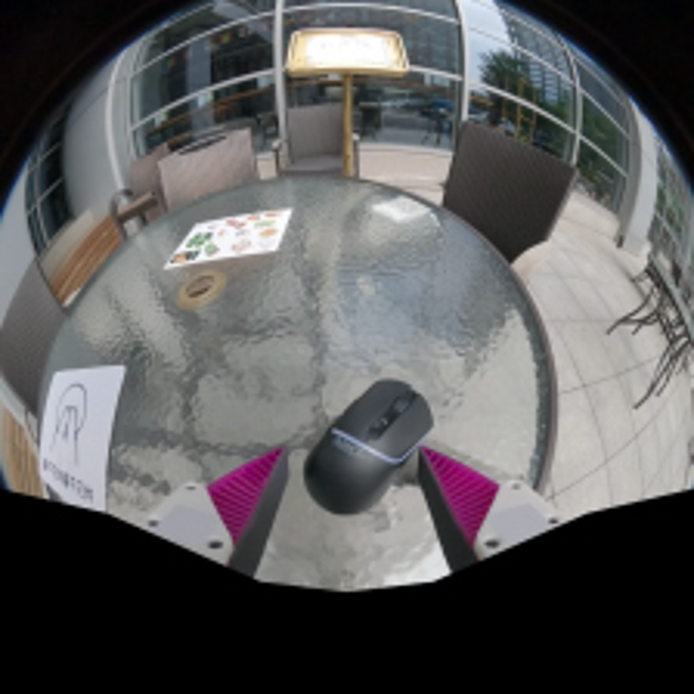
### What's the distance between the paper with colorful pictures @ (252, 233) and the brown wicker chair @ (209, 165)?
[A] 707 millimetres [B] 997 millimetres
B

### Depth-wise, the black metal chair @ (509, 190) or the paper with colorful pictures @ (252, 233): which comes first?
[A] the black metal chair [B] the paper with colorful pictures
B

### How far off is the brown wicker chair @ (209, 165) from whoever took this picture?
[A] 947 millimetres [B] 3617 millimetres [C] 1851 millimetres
A

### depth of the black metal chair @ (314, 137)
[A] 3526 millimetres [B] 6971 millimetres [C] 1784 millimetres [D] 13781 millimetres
C

